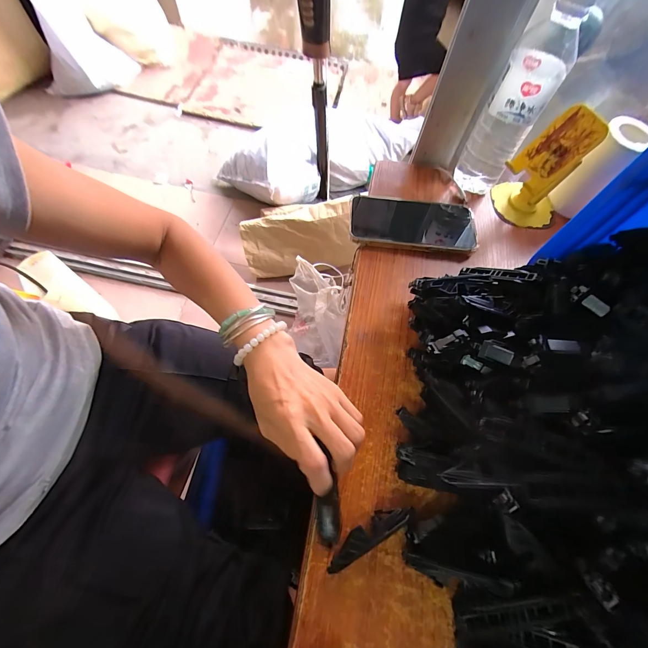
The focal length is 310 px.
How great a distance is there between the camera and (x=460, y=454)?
25.0 cm

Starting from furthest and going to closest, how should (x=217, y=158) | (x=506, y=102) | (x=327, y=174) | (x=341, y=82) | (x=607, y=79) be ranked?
1. (x=341, y=82)
2. (x=217, y=158)
3. (x=327, y=174)
4. (x=607, y=79)
5. (x=506, y=102)

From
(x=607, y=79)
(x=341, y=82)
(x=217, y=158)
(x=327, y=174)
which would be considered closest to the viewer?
(x=607, y=79)

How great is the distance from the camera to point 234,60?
167.6 centimetres

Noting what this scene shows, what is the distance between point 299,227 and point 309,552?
82.5 centimetres

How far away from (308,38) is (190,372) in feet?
2.744

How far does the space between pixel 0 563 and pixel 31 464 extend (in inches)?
3.71

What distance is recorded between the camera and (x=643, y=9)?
338 mm

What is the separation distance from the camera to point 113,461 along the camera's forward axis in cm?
36.4

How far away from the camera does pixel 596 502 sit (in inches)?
7.74

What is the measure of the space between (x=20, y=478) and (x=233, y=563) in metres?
0.246

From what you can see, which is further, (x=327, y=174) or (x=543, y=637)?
(x=327, y=174)

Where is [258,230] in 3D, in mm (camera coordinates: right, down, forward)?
(-203, -295, 967)

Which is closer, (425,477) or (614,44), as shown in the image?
(425,477)

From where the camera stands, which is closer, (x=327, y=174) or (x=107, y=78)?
(x=327, y=174)

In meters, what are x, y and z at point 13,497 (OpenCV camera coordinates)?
(-0.288, 0.161, 0.292)

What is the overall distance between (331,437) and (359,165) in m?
1.232

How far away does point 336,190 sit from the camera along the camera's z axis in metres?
1.260

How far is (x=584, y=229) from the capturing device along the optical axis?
0.300 meters

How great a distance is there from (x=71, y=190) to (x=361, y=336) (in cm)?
29.1

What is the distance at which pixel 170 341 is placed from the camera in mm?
437

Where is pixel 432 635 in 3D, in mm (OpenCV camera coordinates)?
(83, 237, 235)

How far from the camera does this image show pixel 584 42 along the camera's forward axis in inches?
14.35
